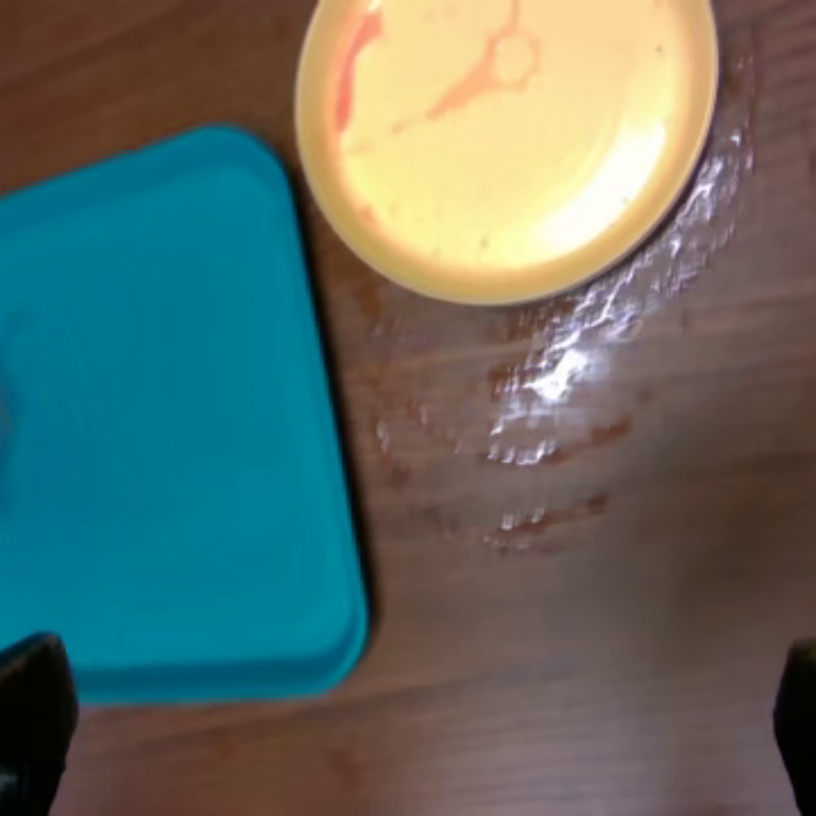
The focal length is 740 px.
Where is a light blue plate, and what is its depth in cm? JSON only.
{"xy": [53, 375], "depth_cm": 44.5}
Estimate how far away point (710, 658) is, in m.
0.336
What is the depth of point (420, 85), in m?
0.351
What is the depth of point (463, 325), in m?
0.363
